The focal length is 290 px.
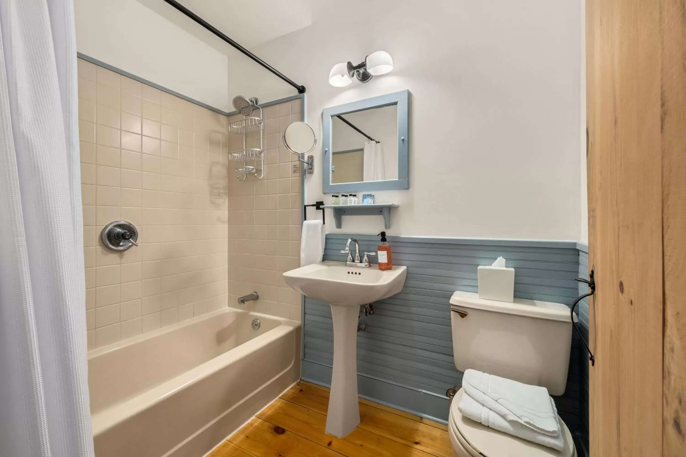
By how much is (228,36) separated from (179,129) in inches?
32.7

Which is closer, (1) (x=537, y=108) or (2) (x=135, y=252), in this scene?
(1) (x=537, y=108)

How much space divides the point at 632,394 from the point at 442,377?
4.26ft

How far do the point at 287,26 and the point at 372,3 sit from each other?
2.07ft

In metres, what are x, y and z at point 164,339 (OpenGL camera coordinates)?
(-1.17, -0.73, -1.88)

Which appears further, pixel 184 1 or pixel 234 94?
pixel 234 94

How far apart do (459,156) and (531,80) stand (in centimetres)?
46

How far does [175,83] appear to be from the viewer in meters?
2.01

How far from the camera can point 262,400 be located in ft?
5.54

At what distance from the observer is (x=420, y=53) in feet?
5.34

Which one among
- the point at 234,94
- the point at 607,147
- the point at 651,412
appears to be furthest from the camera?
the point at 234,94

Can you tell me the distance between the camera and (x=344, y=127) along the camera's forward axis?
186 centimetres

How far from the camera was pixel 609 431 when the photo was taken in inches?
20.6

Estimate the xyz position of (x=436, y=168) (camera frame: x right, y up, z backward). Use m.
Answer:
(0.52, 0.33, -1.60)

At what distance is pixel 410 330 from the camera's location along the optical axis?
1651mm

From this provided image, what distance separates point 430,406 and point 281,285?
1220 mm

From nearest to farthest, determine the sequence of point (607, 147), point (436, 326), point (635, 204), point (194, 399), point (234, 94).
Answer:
point (635, 204)
point (607, 147)
point (194, 399)
point (436, 326)
point (234, 94)

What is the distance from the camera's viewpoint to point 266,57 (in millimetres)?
2178

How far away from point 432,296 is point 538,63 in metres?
1.26

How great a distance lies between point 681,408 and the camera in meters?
0.28

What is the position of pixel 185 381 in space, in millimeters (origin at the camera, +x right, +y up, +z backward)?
(-713, -691, -1295)

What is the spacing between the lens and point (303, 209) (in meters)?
2.00

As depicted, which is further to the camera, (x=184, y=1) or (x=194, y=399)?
(x=184, y=1)
